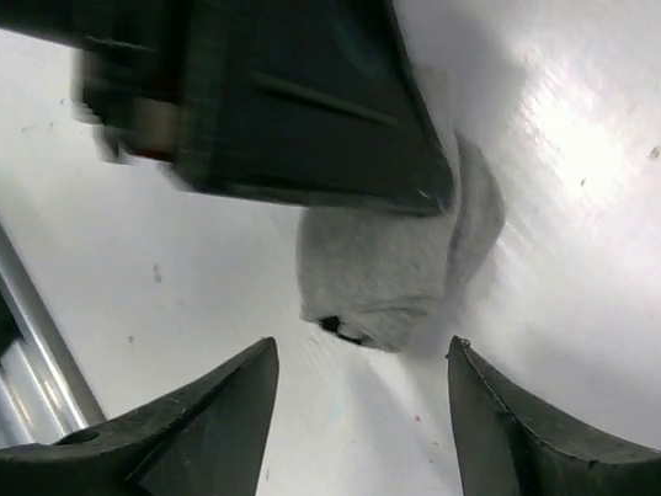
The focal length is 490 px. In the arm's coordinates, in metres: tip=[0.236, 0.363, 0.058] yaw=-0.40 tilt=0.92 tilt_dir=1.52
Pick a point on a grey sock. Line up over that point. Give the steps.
Grey sock: at (382, 278)
Going straight down, the gripper lands at: (378, 347)
Offset right in the picture ≈ 0.005 m
Offset up in the picture ≈ 0.023 m
Picture right, in the arm's axes = (cos(yaw), sin(yaw)) = (cos(-0.40), sin(-0.40)) = (0.921, -0.389)
Picture up, in the arm's axes = (-sin(yaw), cos(yaw)) = (0.389, 0.921)
Move = offset right × picture right + offset up × picture up = 0.005 × (0.921, -0.389) + 0.023 × (0.389, 0.921) = (0.014, 0.019) m
New position = tip + move = (0.236, 0.363) + (0.014, 0.019) = (0.250, 0.382) m
Distance to move = √(0.014² + 0.019²) = 0.024 m
Lined up to begin with (within 0.02 m)? 0.024 ≥ 0.02, so no
